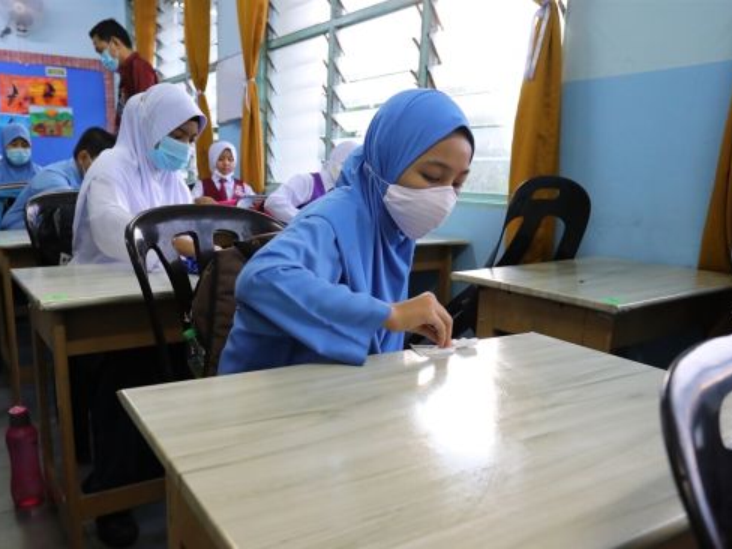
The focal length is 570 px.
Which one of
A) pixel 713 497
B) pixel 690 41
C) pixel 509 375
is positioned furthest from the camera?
pixel 690 41

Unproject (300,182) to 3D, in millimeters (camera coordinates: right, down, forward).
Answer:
(-398, -557, 3434)

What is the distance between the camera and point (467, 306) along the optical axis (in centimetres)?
220

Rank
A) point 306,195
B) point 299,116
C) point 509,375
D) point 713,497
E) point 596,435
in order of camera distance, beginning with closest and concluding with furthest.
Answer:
point 713,497 < point 596,435 < point 509,375 < point 306,195 < point 299,116

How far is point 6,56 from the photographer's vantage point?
21.3 ft

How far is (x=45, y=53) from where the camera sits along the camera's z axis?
22.1 feet

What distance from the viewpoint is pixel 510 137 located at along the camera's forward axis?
9.97ft

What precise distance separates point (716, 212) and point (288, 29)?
3668 millimetres

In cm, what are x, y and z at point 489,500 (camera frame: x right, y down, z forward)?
(12, 21, 55)

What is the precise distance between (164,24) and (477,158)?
5582 mm

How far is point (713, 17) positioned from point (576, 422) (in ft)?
6.97

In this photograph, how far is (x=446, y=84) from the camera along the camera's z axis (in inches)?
133

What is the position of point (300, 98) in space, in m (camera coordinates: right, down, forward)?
(-0.55, -1.47, 4.75)

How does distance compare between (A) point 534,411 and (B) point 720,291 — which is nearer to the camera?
(A) point 534,411

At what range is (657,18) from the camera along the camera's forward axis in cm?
238

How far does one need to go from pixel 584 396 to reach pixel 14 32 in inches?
310

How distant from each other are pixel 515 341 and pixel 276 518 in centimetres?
72

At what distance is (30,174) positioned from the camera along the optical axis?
172 inches

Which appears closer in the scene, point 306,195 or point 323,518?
point 323,518

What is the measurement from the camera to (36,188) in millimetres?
3145

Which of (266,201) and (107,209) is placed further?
(266,201)

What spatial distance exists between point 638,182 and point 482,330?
3.42 ft

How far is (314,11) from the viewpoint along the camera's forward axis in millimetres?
4458
